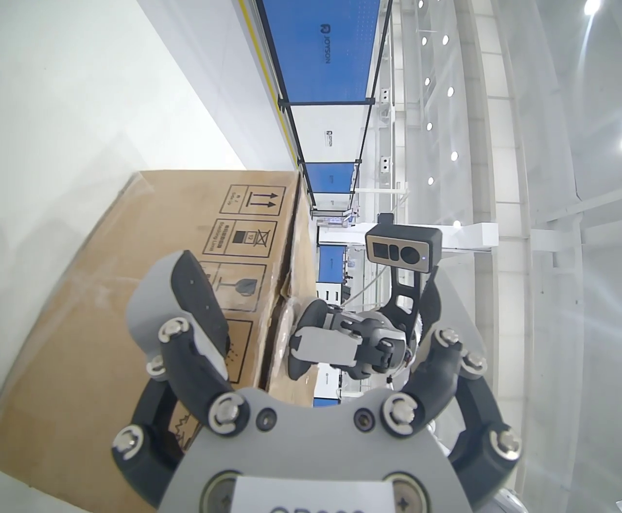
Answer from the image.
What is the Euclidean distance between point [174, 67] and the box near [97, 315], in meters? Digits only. 0.282
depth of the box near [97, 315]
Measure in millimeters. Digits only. 140
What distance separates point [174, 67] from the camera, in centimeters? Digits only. 25.3
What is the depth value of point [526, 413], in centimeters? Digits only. 337.6
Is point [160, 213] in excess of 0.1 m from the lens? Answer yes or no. Yes
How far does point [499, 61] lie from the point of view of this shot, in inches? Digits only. 157.1
